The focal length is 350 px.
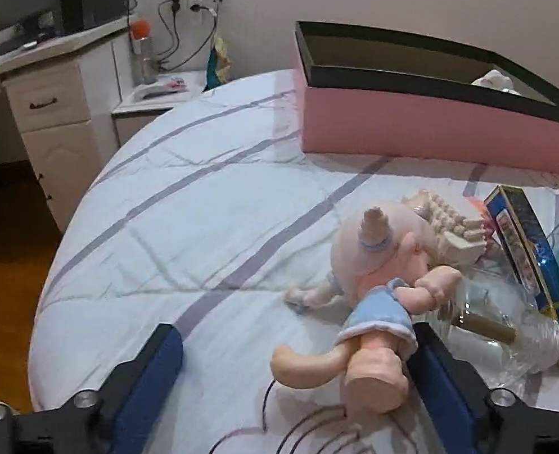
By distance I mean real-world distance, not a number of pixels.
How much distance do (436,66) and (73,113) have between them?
955 millimetres

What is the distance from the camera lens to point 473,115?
0.667 ft

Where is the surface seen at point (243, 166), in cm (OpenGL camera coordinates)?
(-2.2, 3.6, -20.5)

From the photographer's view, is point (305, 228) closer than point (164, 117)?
Yes

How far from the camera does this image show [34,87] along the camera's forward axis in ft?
2.563

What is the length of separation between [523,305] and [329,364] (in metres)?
0.091

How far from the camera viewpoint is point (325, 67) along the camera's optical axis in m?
0.192

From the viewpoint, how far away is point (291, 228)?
0.161 meters

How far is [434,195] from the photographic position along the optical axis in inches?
5.80

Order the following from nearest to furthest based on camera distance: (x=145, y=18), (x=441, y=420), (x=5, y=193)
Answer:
(x=441, y=420) < (x=145, y=18) < (x=5, y=193)

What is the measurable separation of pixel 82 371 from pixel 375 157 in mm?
205

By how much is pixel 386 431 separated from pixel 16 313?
4.176ft

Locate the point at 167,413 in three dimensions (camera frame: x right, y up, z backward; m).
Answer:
(-0.035, -0.058, -0.093)

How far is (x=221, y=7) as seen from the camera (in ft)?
3.717

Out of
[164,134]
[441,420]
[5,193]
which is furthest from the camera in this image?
[5,193]

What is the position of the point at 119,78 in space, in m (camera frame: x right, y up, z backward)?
(-0.565, 0.524, -1.048)

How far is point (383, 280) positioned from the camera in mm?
102

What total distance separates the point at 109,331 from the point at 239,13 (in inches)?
53.44

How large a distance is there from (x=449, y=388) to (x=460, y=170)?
0.182 meters

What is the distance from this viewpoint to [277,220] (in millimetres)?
166

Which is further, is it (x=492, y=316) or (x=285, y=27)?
(x=285, y=27)

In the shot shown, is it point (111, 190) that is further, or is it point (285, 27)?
point (285, 27)

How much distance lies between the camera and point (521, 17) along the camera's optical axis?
1066 millimetres
